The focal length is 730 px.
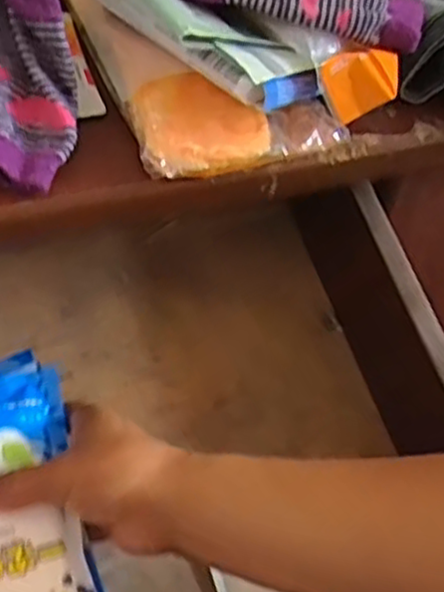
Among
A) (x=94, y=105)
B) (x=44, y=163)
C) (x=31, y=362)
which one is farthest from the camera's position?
(x=31, y=362)

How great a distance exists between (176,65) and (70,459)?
208 mm

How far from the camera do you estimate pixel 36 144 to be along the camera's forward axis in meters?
0.35

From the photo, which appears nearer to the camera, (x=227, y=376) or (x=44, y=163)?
(x=44, y=163)

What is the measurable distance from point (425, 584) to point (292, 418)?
0.20 metres

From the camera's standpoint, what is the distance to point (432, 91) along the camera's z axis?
40.5 cm

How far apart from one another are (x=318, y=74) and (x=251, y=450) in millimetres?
240

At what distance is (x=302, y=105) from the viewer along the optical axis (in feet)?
1.25

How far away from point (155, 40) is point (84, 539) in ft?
0.87

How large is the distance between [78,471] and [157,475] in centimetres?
4.4

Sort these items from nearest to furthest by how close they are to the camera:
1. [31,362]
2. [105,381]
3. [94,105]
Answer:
[94,105], [31,362], [105,381]

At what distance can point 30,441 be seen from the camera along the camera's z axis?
404 mm

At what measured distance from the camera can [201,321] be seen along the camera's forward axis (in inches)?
19.81

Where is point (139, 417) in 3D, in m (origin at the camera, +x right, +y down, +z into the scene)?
(-0.054, 0.079, 0.478)

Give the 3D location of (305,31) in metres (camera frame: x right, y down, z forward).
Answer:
(0.041, -0.130, 0.365)

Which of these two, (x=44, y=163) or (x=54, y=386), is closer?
(x=44, y=163)

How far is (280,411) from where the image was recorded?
0.49m

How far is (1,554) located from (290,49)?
29.5 centimetres

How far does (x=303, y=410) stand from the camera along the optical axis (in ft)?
1.61

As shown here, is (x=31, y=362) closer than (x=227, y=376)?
Yes

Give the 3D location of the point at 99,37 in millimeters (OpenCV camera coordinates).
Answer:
(-68, -143, 401)

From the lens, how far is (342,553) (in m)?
0.31

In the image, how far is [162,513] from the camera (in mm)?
348
